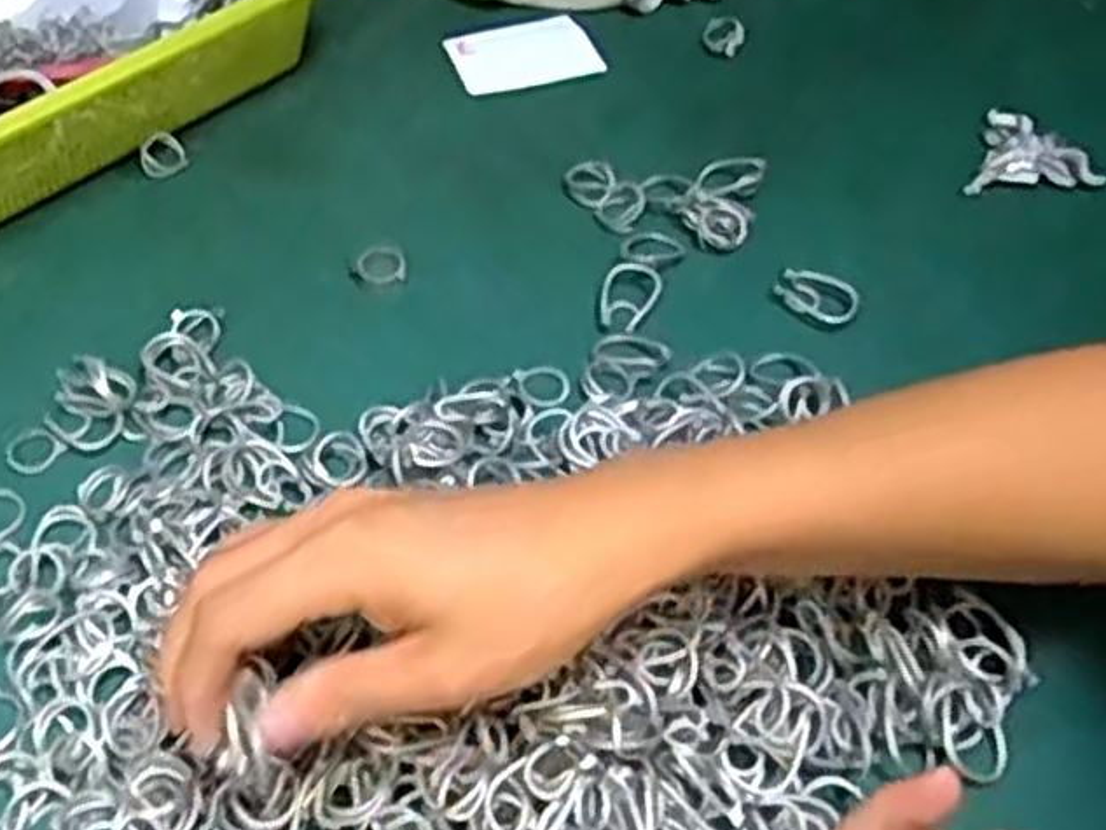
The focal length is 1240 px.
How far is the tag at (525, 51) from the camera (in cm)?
66.3
